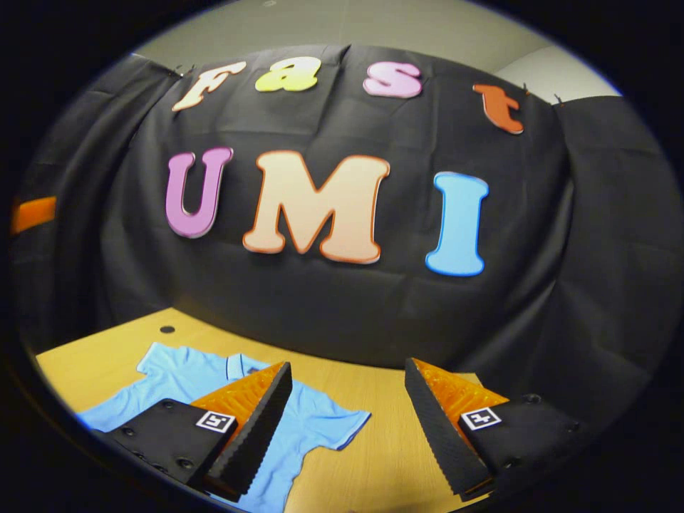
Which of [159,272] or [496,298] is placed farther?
[159,272]

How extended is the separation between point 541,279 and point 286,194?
2.686 ft

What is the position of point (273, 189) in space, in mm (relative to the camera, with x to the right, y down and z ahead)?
(-182, -200, 561)

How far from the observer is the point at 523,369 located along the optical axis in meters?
0.523

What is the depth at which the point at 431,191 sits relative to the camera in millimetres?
541

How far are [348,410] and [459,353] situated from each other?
14.80 inches

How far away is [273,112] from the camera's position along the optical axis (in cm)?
54.3

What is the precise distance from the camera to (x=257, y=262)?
587 mm

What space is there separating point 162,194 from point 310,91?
0.599 metres

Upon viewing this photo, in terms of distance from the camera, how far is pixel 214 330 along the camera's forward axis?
63.3 cm

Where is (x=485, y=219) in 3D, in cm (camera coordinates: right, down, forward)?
(39.0, -11.9, 52.8)

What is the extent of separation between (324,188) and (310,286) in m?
0.286

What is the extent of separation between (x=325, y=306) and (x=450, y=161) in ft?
1.866

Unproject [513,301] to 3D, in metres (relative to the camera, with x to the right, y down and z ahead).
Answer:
(0.511, 0.150, 0.529)

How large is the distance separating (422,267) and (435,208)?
0.176 metres

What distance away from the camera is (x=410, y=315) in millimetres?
550

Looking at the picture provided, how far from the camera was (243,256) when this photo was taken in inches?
23.21

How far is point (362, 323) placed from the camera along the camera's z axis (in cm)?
56.9

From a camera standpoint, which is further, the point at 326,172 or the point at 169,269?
the point at 169,269

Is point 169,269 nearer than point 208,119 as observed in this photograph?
No

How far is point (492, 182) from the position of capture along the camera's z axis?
1.723 feet
